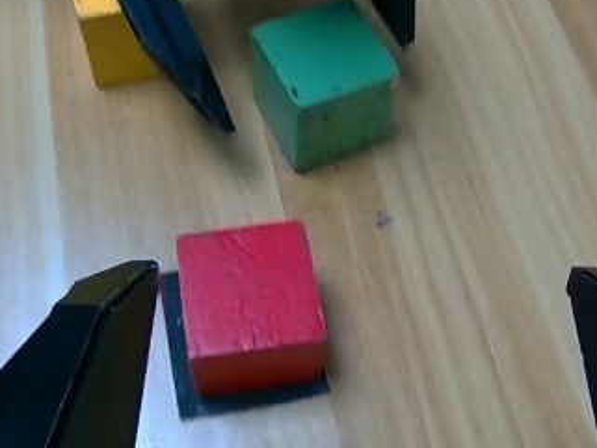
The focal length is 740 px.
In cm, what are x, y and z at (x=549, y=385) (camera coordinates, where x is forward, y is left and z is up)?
(23.6, -8.2, -5.3)

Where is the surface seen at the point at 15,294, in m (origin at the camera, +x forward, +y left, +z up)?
(0.253, 0.098, -0.025)

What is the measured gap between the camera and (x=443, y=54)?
1.031ft

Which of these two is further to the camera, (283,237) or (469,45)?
(469,45)

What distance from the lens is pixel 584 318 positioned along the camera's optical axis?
0.400 ft

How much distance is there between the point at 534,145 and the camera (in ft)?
0.94

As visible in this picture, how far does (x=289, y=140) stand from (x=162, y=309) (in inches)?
3.03

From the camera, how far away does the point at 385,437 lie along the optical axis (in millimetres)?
231

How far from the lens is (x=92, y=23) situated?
0.27 metres

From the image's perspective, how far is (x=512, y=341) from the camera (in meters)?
0.24

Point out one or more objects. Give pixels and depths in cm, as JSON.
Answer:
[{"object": "red block", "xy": [252, 300], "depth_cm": 21.9}]

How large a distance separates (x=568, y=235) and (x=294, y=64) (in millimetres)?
117

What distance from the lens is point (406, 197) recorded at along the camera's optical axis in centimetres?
27.6

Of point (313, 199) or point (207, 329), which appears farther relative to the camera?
point (313, 199)

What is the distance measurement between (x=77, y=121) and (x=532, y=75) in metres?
0.19

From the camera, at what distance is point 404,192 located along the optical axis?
277 millimetres

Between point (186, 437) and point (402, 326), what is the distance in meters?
0.08
